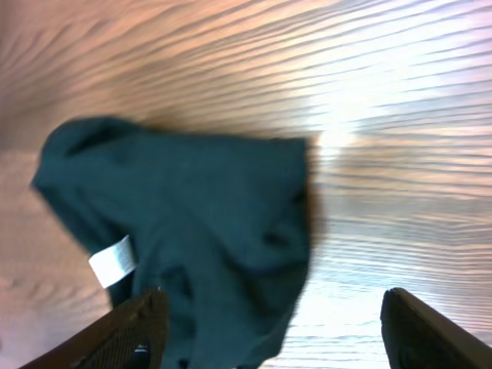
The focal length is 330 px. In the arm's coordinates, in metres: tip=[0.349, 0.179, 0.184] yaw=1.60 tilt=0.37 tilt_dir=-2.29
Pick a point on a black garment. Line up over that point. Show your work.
Black garment: at (202, 194)
Where the gripper would land: (338, 184)
Error right in the image ≈ -0.094 m
Error up in the image ≈ -0.002 m
Image right, in the arm's axes = (cos(yaw), sin(yaw)) = (cos(1.60), sin(1.60)) = (-0.029, 1.000)
Image up, in the arm's axes = (-sin(yaw), cos(yaw)) = (-1.000, -0.029)
Move = error right · image right + error up · image up = -0.094 · (-0.029, 1.000) + (-0.002) · (-1.000, -0.029) = (0.005, -0.094) m
New position = tip + move = (0.349, 0.179) + (0.005, -0.094) = (0.354, 0.085) m
Length of the move = √(0.005² + (-0.094)²) = 0.094 m
Lined up before the move (within 0.02 m)? 0.094 ≥ 0.02, so no
